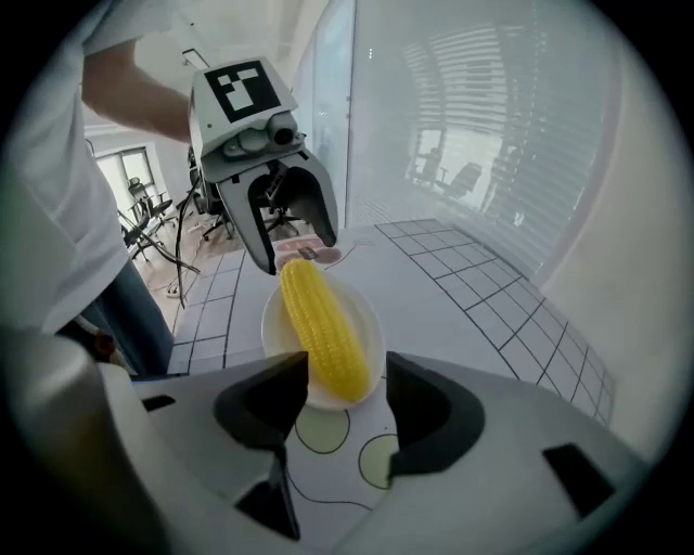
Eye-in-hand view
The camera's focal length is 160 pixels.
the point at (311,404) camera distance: 11.4 centimeters.
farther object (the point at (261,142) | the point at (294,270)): The point at (294,270).
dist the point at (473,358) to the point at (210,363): 29.3 centimeters.
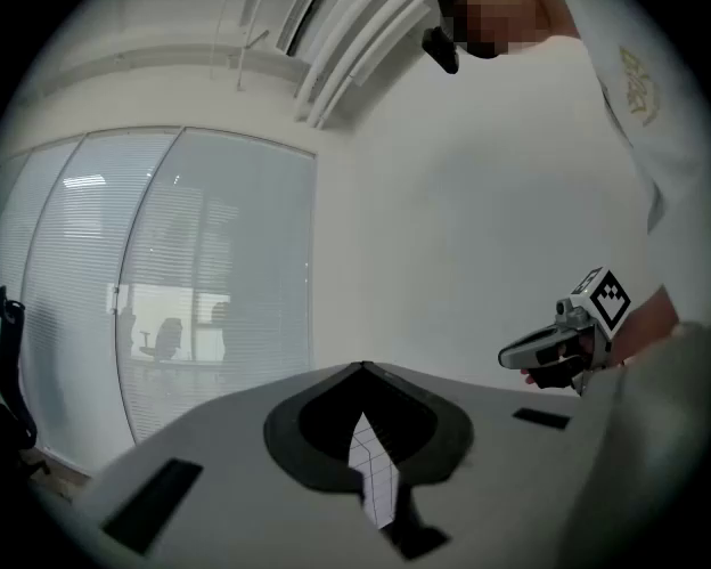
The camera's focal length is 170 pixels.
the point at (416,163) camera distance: 72.9 centimeters.
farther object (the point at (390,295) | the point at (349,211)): The point at (349,211).
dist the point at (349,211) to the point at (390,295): 75.9 centimeters.
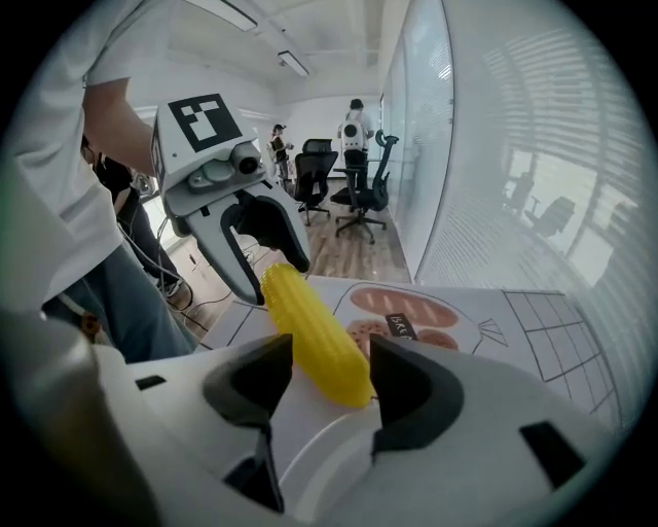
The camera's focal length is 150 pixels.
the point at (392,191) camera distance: 202.8 centimeters.
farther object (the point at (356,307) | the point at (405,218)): The point at (405,218).
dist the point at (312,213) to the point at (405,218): 137.1 centimeters.
